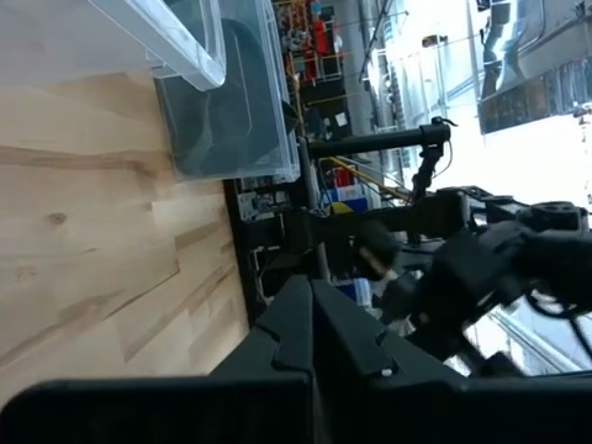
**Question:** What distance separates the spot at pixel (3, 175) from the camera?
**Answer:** 220 mm

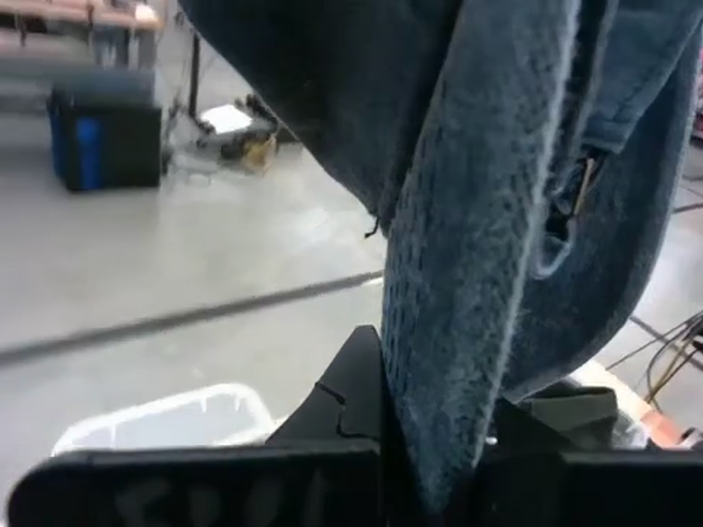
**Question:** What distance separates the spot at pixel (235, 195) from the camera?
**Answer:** 2739 mm

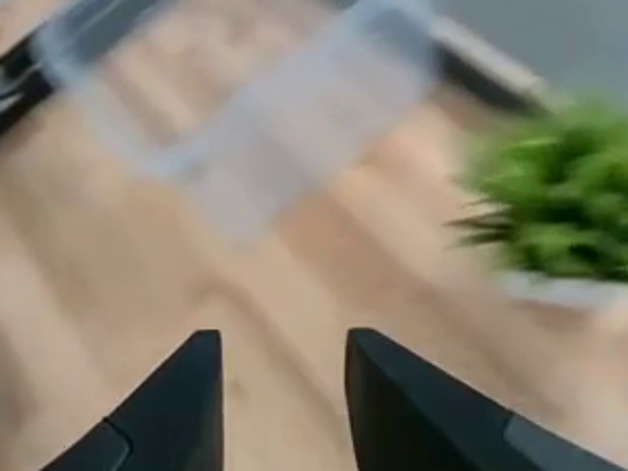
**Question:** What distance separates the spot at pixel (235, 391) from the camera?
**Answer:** 488 mm

